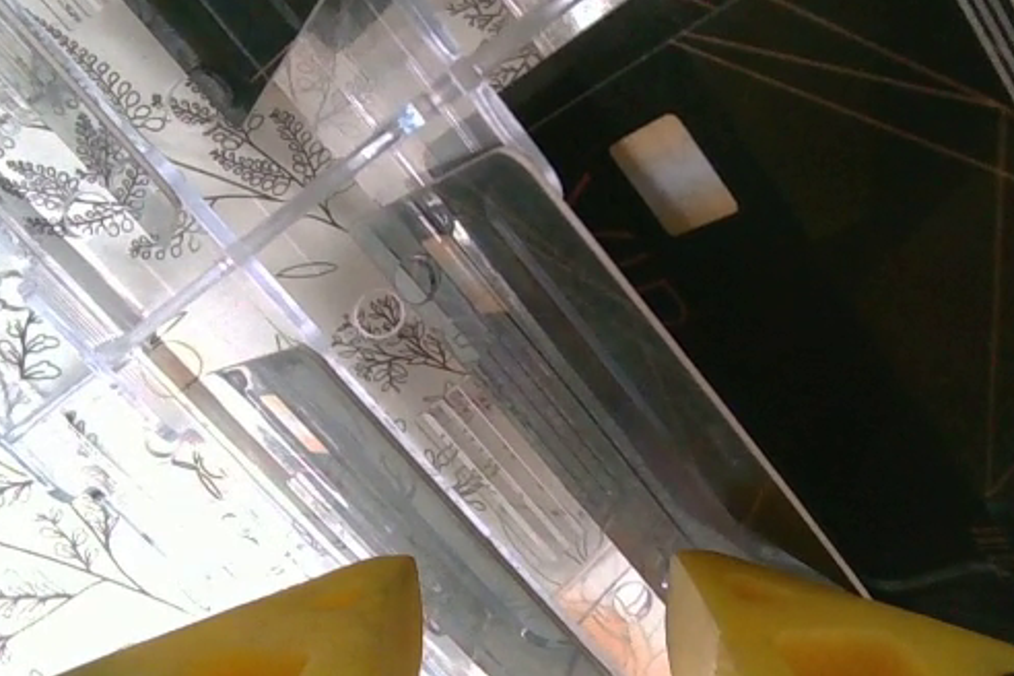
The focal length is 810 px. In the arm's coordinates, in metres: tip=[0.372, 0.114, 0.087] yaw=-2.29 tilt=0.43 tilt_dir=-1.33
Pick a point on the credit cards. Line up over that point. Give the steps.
Credit cards: at (860, 264)
Where the gripper would land: (451, 431)
Offset right in the picture ~ 0.022 m
Offset up in the picture ~ 0.039 m
Picture right, in the arm's axes = (cos(yaw), sin(yaw)) = (cos(-2.29), sin(-2.29)) = (-0.659, -0.752)
Picture up, in the arm's axes = (-sin(yaw), cos(yaw)) = (0.752, -0.659)
Move = offset right * picture right + offset up * picture up = 0.022 * (-0.659, -0.752) + 0.039 * (0.752, -0.659) = (0.015, -0.042) m
Goal = tip + move = (0.372, 0.114) + (0.015, -0.042) = (0.387, 0.072) m
Length of the move = sqrt(0.015**2 + (-0.042)**2) = 0.045 m
Lined up to begin with (within 0.02 m)? 0.045 >= 0.02, so no
